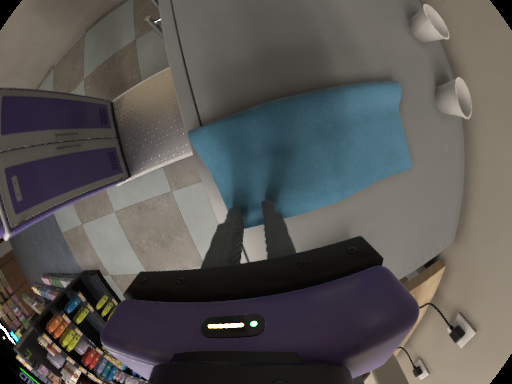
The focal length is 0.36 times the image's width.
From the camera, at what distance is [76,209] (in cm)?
113.8

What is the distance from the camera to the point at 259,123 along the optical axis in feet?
0.526

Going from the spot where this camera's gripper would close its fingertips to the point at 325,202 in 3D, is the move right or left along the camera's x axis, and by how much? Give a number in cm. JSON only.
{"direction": "right", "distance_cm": 8.0}

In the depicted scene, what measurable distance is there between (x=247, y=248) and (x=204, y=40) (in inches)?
9.59

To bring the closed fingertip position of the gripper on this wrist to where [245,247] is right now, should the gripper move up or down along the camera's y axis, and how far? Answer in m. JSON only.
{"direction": "down", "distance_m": 0.043}

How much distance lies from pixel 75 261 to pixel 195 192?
2.029 metres

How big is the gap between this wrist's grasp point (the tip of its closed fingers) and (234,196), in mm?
26

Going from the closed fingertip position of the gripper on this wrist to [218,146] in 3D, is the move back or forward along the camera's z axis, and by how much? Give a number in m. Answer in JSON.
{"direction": "back", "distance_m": 0.019}

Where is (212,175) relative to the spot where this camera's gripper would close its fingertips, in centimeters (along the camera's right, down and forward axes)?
(-4.0, -3.9, -0.5)

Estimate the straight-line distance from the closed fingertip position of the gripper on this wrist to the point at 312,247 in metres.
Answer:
0.089

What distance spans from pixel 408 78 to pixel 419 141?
8.8cm

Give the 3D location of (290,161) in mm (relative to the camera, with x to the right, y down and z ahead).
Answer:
(34, -30, 178)

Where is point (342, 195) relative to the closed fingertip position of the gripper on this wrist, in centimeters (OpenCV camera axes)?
(10.0, -1.9, 0.3)

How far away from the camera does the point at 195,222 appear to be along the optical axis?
1.156 m

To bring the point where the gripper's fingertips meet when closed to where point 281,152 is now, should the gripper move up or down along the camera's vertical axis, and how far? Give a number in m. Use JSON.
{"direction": "up", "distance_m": 0.061}

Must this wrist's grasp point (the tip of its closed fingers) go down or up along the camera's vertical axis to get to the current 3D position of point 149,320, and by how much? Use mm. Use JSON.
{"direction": "down", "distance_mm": 21}

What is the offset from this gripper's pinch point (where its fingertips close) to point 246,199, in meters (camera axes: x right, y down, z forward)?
(-0.006, -0.015, 0.004)

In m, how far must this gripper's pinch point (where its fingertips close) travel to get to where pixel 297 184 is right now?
0.056

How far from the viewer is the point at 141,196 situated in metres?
1.106

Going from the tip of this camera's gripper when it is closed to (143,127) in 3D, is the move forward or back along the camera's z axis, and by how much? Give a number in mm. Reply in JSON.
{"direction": "forward", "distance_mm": 621}
